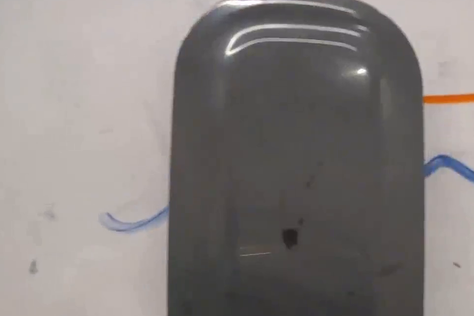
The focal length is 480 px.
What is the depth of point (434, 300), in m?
0.138
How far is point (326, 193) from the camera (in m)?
0.111
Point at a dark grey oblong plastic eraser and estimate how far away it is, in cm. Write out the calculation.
Pixel: (296, 222)
Opposite edges: (168, 257), (422, 260)
Span in pixels = sqrt((422 - 168)**2 + (260 - 257)**2) = 254 px
Physical span ~ 5.9 cm
Depth = focal length * physical span / span in pixels = 480 * 5.9 / 254 = 11.1 cm
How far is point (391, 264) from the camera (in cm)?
11.1
